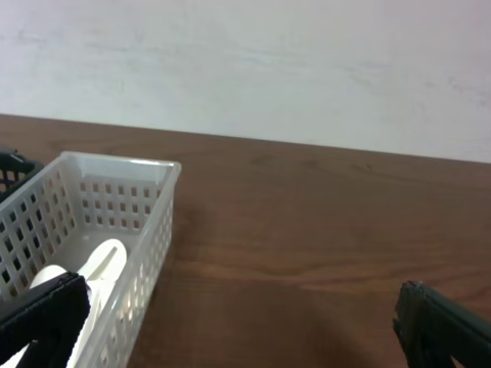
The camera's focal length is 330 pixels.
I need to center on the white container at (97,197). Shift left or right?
My answer: left.
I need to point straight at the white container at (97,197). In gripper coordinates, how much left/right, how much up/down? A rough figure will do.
The gripper should go 15 centimeters to the left and 9 centimeters down.
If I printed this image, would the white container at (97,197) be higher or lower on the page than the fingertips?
In the image, the white container at (97,197) appears higher than the fingertips.
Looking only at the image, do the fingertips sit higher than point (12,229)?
No.
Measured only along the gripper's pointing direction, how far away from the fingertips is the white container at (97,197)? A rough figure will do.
24 centimeters from the fingertips.
